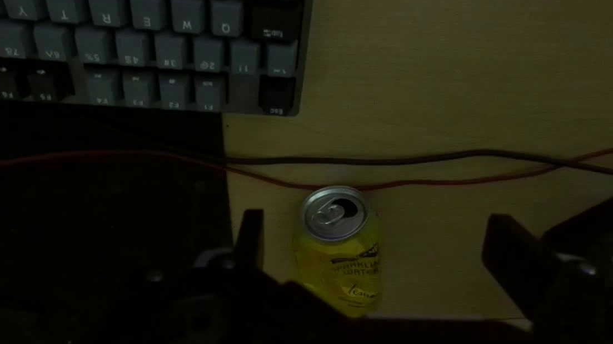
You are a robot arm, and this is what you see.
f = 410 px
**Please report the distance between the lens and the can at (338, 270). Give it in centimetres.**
The distance between the lens and the can at (338, 270) is 32.0 cm.

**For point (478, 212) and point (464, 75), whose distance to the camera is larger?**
Of the two, point (478, 212) and point (464, 75), the farther is point (478, 212).

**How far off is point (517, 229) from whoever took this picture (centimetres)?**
Measured from the camera, point (517, 229) is 14.1 cm away.

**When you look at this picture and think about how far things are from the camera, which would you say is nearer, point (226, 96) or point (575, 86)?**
For point (226, 96) versus point (575, 86), closer to the camera is point (226, 96).

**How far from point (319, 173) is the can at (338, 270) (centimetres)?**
A string stretched from the can at (338, 270) to point (319, 173) would measure 7.8 cm.

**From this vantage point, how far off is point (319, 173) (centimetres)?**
The image puts point (319, 173) at a depth of 32.0 cm.

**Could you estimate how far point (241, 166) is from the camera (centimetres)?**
In camera coordinates, point (241, 166) has a depth of 30.9 cm.

